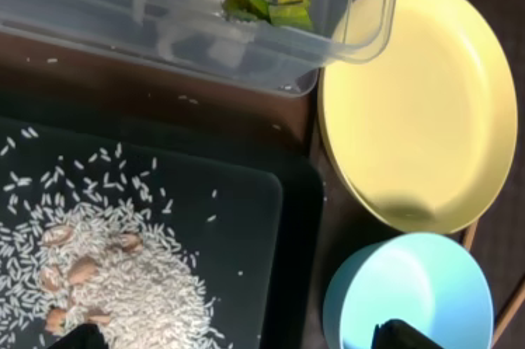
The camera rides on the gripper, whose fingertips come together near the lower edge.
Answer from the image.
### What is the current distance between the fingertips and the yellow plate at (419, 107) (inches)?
12.1 in

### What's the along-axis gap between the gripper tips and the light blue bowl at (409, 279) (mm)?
199 mm

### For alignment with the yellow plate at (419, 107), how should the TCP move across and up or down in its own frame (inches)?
right 5.6 in and down 1.1 in

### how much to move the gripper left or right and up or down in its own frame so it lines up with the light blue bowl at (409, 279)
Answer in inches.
right 5.0 in and down 5.4 in

